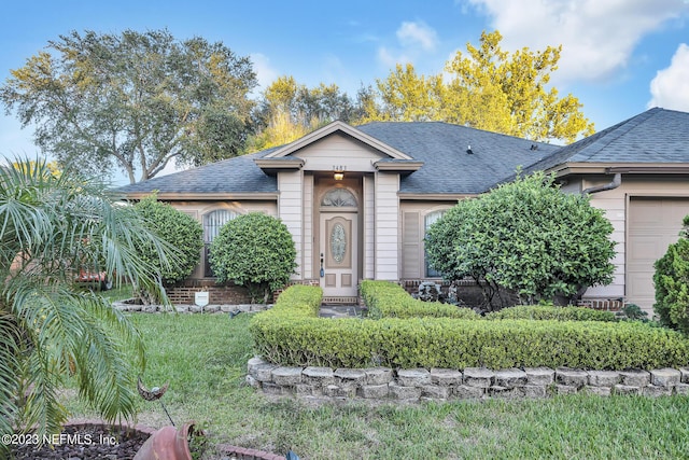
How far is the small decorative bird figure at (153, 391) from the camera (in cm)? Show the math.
Edge pixels: (136, 381), (168, 387)
Physical size ≈ 19.4 cm
Size in pixels = √((168 − 136)² + (387 − 381)²) = 33 px
Focal length ≈ 370 px
Distance = focal length × physical size ÷ size in pixels = 370 × 19.4 ÷ 33 = 217.5 cm
